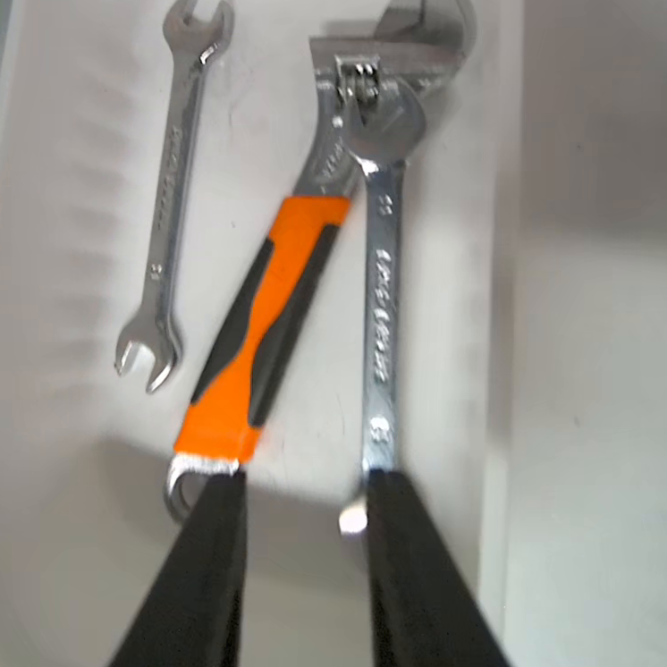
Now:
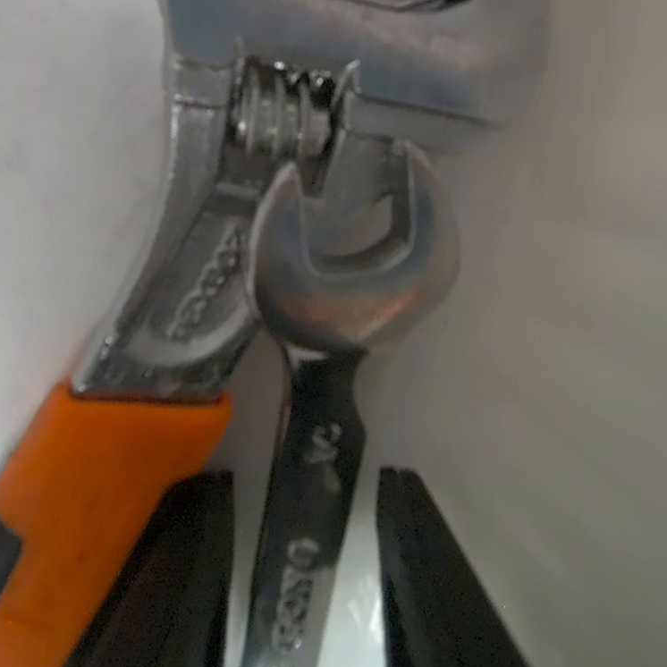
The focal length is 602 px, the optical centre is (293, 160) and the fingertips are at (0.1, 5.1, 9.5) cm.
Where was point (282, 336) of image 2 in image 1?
[359, 165]
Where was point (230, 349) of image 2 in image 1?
[345, 174]
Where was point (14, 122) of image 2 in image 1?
[263, 111]
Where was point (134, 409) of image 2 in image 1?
[311, 199]
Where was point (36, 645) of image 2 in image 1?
[280, 285]
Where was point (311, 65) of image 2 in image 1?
[365, 63]
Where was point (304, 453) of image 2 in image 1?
[377, 209]
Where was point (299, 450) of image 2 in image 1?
[375, 208]
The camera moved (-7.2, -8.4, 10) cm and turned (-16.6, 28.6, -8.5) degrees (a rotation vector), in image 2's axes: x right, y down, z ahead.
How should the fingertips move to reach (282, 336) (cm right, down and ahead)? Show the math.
Same point in image 1: (359, 165)
Lens distortion: small
Without the rotation = (359, 165) rotated by (16.6, -28.6, 8.5) degrees = (53, -37)
Parallax in y = -37 − 336 = -373 px
Pixels from centre = -37 − 160 = -197 px
Depth = (focal length × move down − pixels from centre × move ahead) / parallax = (602 × (-8.4) − (-197) × 10) / (-373) = (-5056.8 − (-1970)) / (-373) = -3086.8 / (-373) = 8.3 cm
Right of the camera = (x − centre x) × depth / focal length = (282 − 293) × 8.3 / 602 = -0.2 cm
Down from the camera = (y − centre y) × depth / focal length = (336 − 160) × 8.3 / 602 = 2.4 cm
Offset = (right, down, depth) − fingertips = (-0.2, 2.4, 8.3) − (0.1, 5.1, 9.5) = (-0.3, -2.7, -1.2) cm
Is that point where the fingertips would close? no
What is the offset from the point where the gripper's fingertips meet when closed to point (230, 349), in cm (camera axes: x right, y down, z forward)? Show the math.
Same point in image 1: (345, 174)
Lens distortion: small
Without the rotation = (345, 174) rotated by (16.6, -28.6, 8.5) degrees = (35, -31)
Parallax in y = -31 − 349 = -380 px
Pixels from centre = -31 − 160 = -191 px
Depth = (focal length × move down − pixels from centre × move ahead) / parallax = (602 × (-8.4) − (-191) × 10) / (-380) = (-5056.8 − (-1910)) / (-380) = -3146.8 / (-380) = 8.3 cm
Right of the camera ≈ -0.9 cm
Down from the camera ≈ 2.4 cm
Offset = (right, down, depth) − fingertips = (-0.9, 2.4, 8.3) − (0.1, 5.1, 9.5) = (-1.0, -2.7, -1.2) cm
Is that point where the fingertips would close? no
